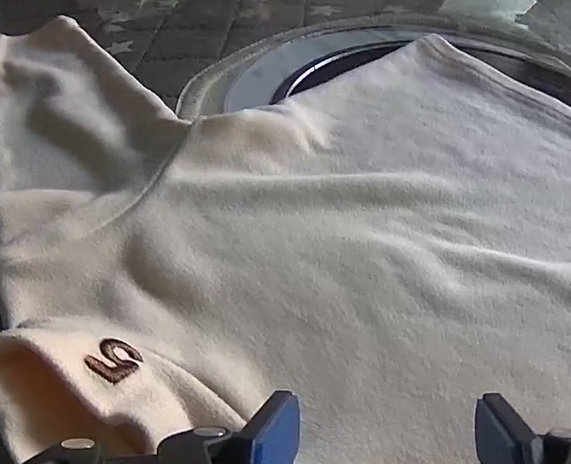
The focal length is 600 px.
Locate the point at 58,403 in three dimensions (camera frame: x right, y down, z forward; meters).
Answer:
(-0.059, 0.042, 0.142)

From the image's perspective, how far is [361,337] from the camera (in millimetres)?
199

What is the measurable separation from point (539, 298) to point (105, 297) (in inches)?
6.36

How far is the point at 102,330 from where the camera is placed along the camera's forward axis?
0.643ft

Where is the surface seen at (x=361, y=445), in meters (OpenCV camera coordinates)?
(0.021, 0.062, 0.166)

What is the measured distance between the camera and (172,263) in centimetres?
22.3

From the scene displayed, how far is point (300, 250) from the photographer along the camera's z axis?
0.766 ft

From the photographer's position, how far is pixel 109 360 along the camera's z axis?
154 mm

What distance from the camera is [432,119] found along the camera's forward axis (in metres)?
0.323

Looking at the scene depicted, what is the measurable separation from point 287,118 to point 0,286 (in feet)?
0.525

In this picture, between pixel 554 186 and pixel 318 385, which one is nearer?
pixel 318 385

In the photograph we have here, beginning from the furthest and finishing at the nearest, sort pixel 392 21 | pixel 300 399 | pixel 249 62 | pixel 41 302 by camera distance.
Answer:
pixel 392 21 → pixel 249 62 → pixel 41 302 → pixel 300 399

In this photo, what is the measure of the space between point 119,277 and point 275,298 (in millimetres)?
59

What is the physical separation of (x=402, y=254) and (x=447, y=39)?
0.256 metres

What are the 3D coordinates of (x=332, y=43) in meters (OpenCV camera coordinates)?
(0.030, -0.134, 0.412)

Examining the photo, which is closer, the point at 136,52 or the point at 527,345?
the point at 527,345

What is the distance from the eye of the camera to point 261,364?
0.190 metres

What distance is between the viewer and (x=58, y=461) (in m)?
0.082

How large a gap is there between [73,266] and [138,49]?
0.754 ft

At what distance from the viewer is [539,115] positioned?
0.331 metres

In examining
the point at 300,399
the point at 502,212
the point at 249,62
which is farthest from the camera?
the point at 249,62

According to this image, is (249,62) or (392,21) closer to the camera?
(249,62)

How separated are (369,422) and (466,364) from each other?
4.1 centimetres
